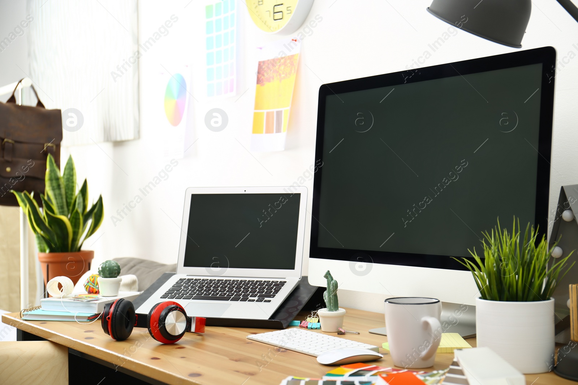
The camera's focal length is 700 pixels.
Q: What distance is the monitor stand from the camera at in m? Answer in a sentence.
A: It's about 1.36 m away.
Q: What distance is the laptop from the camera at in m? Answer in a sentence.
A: It's about 1.64 m away.
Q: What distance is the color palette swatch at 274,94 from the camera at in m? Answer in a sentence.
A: It's about 1.82 m away.
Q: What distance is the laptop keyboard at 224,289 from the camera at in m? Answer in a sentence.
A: It's about 1.52 m away.
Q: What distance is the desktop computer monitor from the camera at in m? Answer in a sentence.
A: It's about 1.31 m away.
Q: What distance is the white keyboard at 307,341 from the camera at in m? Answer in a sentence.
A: It's about 1.26 m away.
